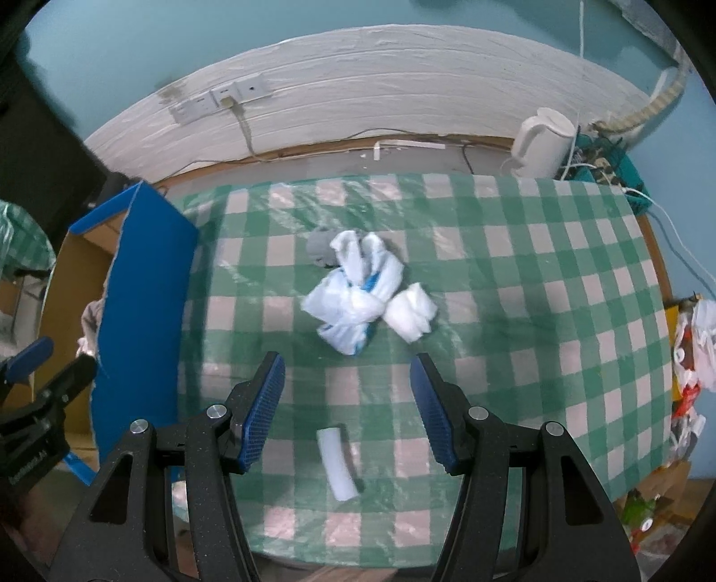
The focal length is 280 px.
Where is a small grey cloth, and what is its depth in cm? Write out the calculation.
Position in the image: (320, 251)
Opposite edges: (322, 267), (324, 227)
Apparent size = sqrt((324 - 322)^2 + (267 - 227)^2) = 40 px
True size ≈ 3.9 cm
Depth = focal length * true size / apparent size = 280 * 3.9 / 40 = 27.3 cm
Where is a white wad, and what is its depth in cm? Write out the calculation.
Position in the image: (412, 314)
Opposite edges: (396, 294), (426, 333)
Apparent size = sqrt((426 - 396)^2 + (333 - 294)^2) = 49 px
True size ≈ 4.3 cm
Depth = focal length * true size / apparent size = 280 * 4.3 / 49 = 24.6 cm
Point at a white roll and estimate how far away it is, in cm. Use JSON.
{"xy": [338, 461], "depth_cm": 20.7}
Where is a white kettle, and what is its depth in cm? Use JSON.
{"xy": [542, 143], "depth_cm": 51.0}
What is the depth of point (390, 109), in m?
0.681
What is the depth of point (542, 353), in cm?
22.1
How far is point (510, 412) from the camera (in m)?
0.207
